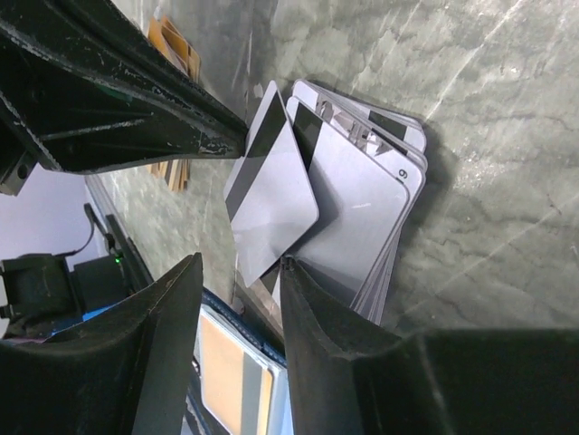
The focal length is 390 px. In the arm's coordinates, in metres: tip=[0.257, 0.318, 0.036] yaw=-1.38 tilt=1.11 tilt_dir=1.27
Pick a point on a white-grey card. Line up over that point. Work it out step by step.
White-grey card: at (270, 201)
Spot straight below the gripper: (297, 247)
Error right in the picture ≈ -0.004 m
Error up in the picture ≈ 0.021 m
Picture right, in the arm's axes = (cos(yaw), sin(yaw)) = (cos(-1.38), sin(-1.38)) = (0.190, -0.982)
Picture up, in the arm's axes = (-sin(yaw), cos(yaw)) = (0.982, 0.190)
Move = error right × picture right + error up × picture up = -0.004 × (0.190, -0.982) + 0.021 × (0.982, 0.190) = (0.020, 0.008) m
Goal = tip + move = (0.257, 0.318) + (0.020, 0.008) = (0.277, 0.326) m
Length of the move = √(0.020² + 0.008²) = 0.022 m
Lined up to begin with (within 0.02 m)? 0.022 ≥ 0.02, so no
